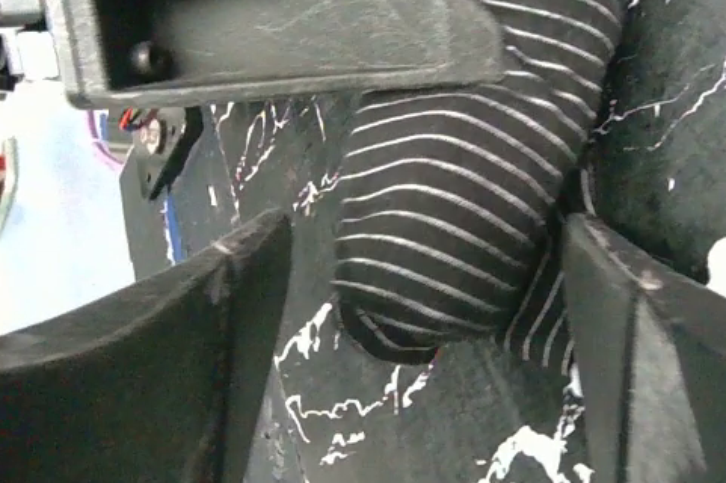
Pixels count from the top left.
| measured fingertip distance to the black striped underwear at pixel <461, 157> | 25 mm |
